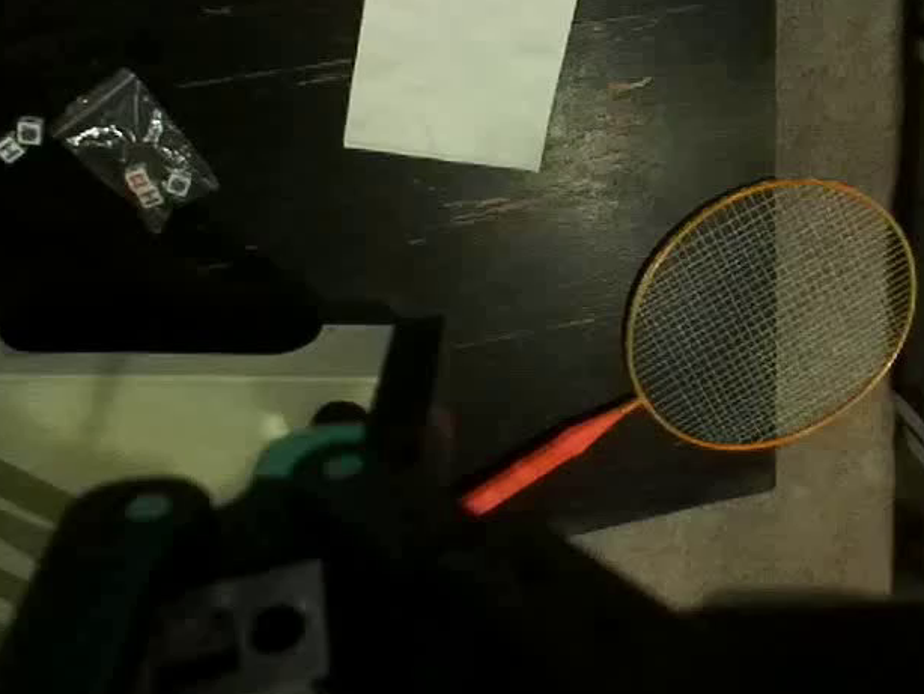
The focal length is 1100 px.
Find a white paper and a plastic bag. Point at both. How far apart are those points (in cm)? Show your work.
White paper: pixel (459, 59), depth ~ 88.9 cm
Plastic bag: pixel (134, 148), depth ~ 86.1 cm
Gap in the image plane ~ 26.2 cm
Depth gap = 88.9 - 86.1 = 2.8 cm
Total distance = sqrt(gap in the image plane**2 + depth gap**2) = sqrt(26.2**2 + 2.8**2) = 26.3 cm
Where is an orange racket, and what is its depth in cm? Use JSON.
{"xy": [551, 461], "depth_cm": 103.8}
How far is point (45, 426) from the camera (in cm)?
86.2
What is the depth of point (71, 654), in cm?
8.9
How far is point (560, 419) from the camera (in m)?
1.052
